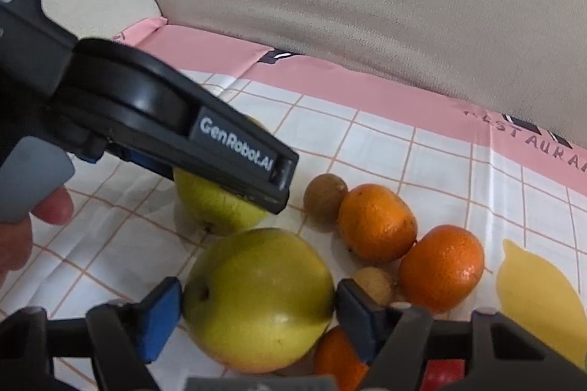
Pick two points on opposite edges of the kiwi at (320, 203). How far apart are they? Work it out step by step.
Actual size ≈ 3.0 cm
Edges: (314, 221), (332, 174)
Apparent size = √((332 - 314)² + (221 - 174)²) = 50 px
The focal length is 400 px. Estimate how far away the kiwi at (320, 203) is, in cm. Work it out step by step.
Depth = focal length · actual size / apparent size = 400 · 3.0 / 50 = 24.0 cm
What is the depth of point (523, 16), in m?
0.311
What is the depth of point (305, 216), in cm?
24.3
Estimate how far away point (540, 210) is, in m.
0.244
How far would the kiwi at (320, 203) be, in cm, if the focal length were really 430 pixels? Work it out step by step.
Depth = focal length · actual size / apparent size = 430 · 3.0 / 50 = 25.8 cm
